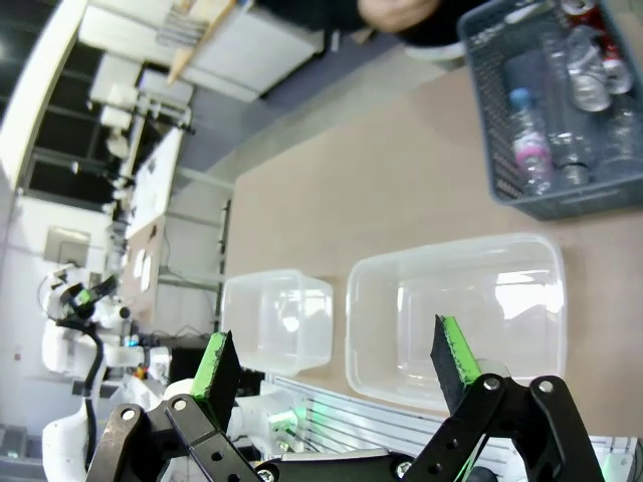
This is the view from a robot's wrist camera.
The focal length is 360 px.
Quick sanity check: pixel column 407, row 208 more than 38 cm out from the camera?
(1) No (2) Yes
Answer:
(2) Yes
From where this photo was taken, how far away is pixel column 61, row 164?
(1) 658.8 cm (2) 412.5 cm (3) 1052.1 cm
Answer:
(2) 412.5 cm
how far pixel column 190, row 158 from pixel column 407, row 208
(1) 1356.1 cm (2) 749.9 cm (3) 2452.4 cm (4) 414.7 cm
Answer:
(4) 414.7 cm
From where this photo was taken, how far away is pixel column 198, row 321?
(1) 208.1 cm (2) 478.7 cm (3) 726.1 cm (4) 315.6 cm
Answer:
(4) 315.6 cm
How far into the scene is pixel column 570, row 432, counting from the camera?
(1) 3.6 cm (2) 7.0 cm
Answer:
(2) 7.0 cm
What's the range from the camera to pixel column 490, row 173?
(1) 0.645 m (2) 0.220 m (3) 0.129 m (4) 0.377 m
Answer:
(4) 0.377 m
